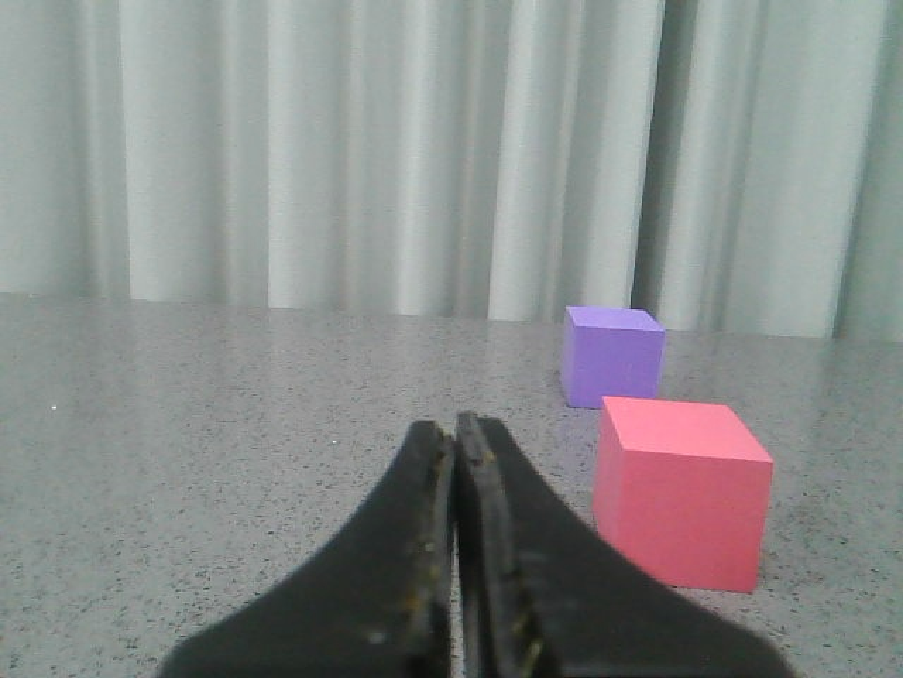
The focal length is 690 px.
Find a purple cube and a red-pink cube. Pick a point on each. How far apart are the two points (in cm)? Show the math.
Purple cube: at (610, 358), depth ≈ 48.0 cm
Red-pink cube: at (680, 489), depth ≈ 28.7 cm
Offset in the image plane ≈ 4.3 cm
Depth offset = 48.0 - 28.7 = 19.3 cm
Straight-line distance = √(offset in the image plane² + depth offset²) = √(4.3² + 19.3²) = 19.8 cm
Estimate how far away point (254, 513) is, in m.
0.337
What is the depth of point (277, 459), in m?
0.392
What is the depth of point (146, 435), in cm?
41.5
